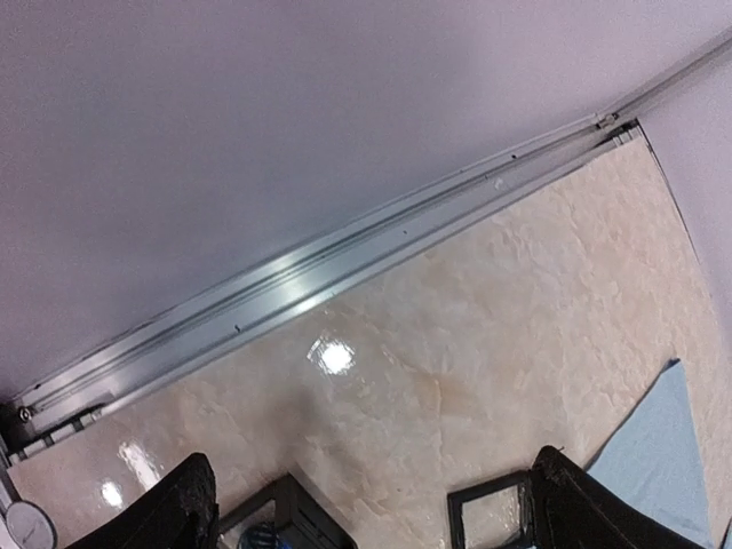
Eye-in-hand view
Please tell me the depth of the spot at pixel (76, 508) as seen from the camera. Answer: 18.6 centimetres
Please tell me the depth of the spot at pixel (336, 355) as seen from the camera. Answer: 25.6 centimetres
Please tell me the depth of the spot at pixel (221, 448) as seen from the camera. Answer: 22.4 centimetres
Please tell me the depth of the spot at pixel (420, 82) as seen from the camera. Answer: 16.8 centimetres
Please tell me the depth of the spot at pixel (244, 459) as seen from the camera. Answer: 22.7 centimetres
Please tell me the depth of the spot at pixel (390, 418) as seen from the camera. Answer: 25.8 centimetres
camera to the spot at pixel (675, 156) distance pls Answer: 39.4 centimetres
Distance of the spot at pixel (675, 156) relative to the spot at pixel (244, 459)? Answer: 56.3 centimetres
